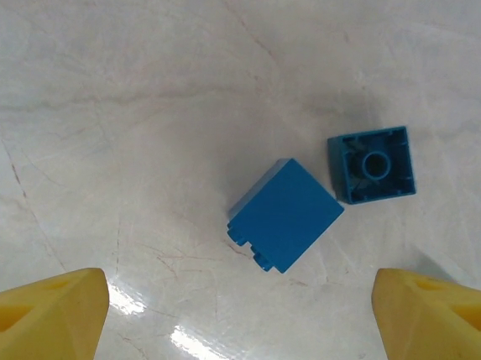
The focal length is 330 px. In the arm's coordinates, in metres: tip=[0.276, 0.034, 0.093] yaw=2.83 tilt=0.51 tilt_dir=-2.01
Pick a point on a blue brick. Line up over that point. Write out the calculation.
Blue brick: at (286, 211)
Spot straight below the gripper: (228, 238)
Error right in the image ≈ 0.024 m
Error up in the image ≈ 0.017 m
Image right, in the arm's axes = (cos(yaw), sin(yaw)) = (cos(2.83), sin(2.83)) = (-0.952, 0.307)
Image up, in the arm's axes = (-sin(yaw), cos(yaw)) = (-0.307, -0.952)
Move = error right · image right + error up · image up = 0.024 · (-0.952, 0.307) + 0.017 · (-0.307, -0.952) = (-0.028, -0.009) m
New position = tip + move = (0.276, 0.034) + (-0.028, -0.009) = (0.248, 0.025) m
Distance to move = √((-0.028)² + (-0.009)²) = 0.029 m
Lined up already (within 0.02 m)? 0.029 ≥ 0.02, so no
